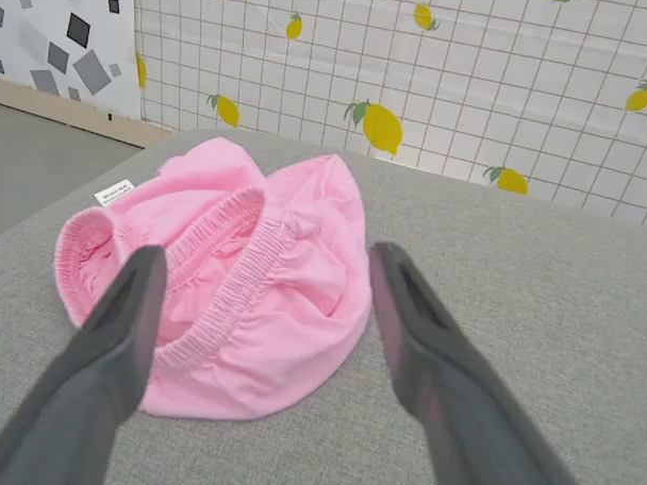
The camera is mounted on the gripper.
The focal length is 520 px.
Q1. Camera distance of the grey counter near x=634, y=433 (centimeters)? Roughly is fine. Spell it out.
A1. Twenty-eight centimetres.

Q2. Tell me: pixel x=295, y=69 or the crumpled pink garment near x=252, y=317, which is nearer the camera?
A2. The crumpled pink garment near x=252, y=317.

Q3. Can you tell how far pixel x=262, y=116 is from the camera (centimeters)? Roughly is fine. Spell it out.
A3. One hundred eight centimetres.

